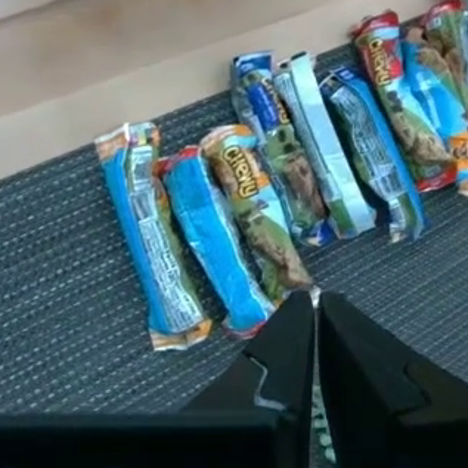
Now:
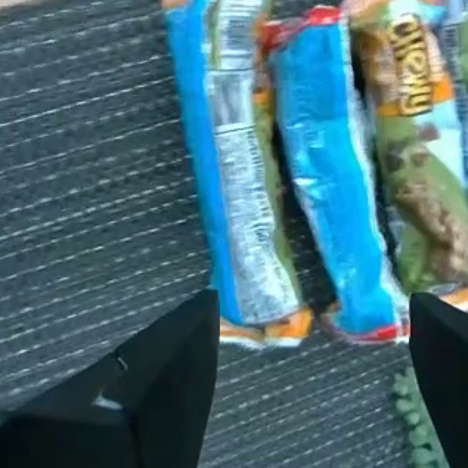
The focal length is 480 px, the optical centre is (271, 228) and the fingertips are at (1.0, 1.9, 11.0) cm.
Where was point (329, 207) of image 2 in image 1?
[210, 255]
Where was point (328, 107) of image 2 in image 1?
[200, 200]
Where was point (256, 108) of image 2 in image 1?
[159, 207]
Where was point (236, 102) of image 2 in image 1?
[147, 206]
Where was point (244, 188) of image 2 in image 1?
[159, 252]
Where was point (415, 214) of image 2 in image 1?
[264, 252]
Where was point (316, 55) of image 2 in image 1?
[188, 174]
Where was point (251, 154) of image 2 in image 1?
[160, 232]
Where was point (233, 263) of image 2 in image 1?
[158, 295]
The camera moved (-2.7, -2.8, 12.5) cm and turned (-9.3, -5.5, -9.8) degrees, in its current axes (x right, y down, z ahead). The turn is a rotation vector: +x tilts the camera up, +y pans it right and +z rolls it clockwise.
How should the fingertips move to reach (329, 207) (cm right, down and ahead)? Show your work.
Match in image 1: (210, 255)
Lens distortion: small
Without the rotation = (210, 255) rotated by (9.3, 5.5, 9.8) degrees = (259, 170)
Parallax in x = 259 - 329 = -70 px
Pixels from centre = 259 - 271 = -12 px
Depth = (focal length × move right - pixels from centre × move ahead) / parallax = (480 × (-2.7) - (-12) × 12.5) / (-70) = (-1296 - (-150)) / (-70) = -1146 / (-70) = 16.4 cm
Right of the camera = (x - centre x) × depth / focal length = (329 - 271) × 16.4 / 480 = 2.0 cm
Down from the camera = (y - centre y) × depth / focal length = (207 - 228) × 16.4 / 480 = -0.7 cm
From the fingertips = (right, down, depth) - fingertips = (2.0, -0.7, 16.4) - (1.0, 1.9, 11.0) = (1.0, -2.6, 5.4) cm
Is that point where the fingertips would close? no
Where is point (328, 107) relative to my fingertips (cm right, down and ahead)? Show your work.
Match in image 1: (200, 200)
Lens distortion: small
Without the rotation = (200, 200) rotated by (9.3, 5.5, 9.8) degrees = (258, 113)
Parallax in x = 258 - 328 = -70 px
Pixels from centre = 258 - 271 = -13 px
Depth = (focal length × move right - pixels from centre × move ahead) / parallax = (480 × (-2.7) - (-13) × 12.5) / (-70) = (-1296 - (-162.5)) / (-70) = -1133.5 / (-70) = 16.2 cm
Right of the camera = (x - centre x) × depth / focal length = (328 - 271) × 16.2 / 480 = 1.9 cm
Down from the camera = (y - centre y) × depth / focal length = (107 - 228) × 16.2 / 480 = -4.1 cm
From the fingertips = (right, down, depth) - fingertips = (1.9, -4.1, 16.2) - (1.0, 1.9, 11.0) = (0.9, -6.0, 5.2) cm
Is that point where the fingertips would close? no
